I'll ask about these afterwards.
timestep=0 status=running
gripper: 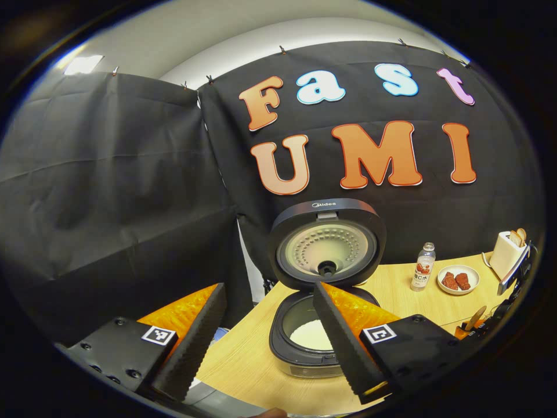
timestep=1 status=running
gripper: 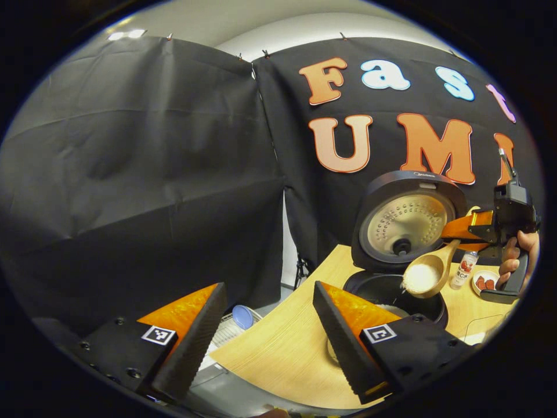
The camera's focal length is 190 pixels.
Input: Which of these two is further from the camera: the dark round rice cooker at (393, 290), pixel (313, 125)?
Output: pixel (313, 125)
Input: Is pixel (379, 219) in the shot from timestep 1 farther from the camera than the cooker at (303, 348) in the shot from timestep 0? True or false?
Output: true
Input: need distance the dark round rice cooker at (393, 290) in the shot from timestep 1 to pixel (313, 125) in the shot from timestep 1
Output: 0.950 meters
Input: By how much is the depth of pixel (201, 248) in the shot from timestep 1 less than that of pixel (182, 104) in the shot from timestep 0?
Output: 0.264 meters
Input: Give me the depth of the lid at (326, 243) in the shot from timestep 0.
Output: 0.362 meters
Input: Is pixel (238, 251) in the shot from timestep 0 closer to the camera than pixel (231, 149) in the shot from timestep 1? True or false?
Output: false
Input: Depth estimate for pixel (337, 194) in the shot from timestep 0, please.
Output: 0.823 meters
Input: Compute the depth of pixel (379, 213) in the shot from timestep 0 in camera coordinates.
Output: 0.737 meters
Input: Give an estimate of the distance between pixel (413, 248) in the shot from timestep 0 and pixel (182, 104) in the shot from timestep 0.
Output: 1.656 meters
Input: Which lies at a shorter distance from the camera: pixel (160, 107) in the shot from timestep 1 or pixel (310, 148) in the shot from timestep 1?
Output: pixel (160, 107) in the shot from timestep 1
